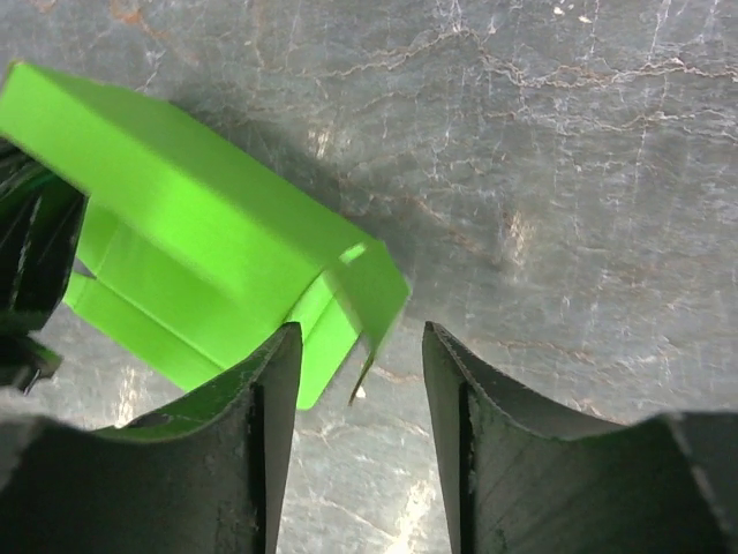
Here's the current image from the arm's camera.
**Farther one, the spot at <408, 162> or the spot at <317, 481>?**
the spot at <317, 481>

**How far away does the spot at <337, 382> sit from the point where this was shot?**
about 9.4 inches

**Depth-wise, the spot at <179, 76> or the spot at <280, 279>: which comes first?**
the spot at <280, 279>

**From this vantage point, how far off is the spot at <370, 231>?**
about 8.4 inches

**The spot at <354, 391> is how far from the camera?**
about 9.4 inches

**Please give distance of the spot at <179, 76> from the spot at <280, 279>.**
about 5.4 inches

**The spot at <337, 382> and the spot at <354, 391>: distance?**
about 0.4 inches

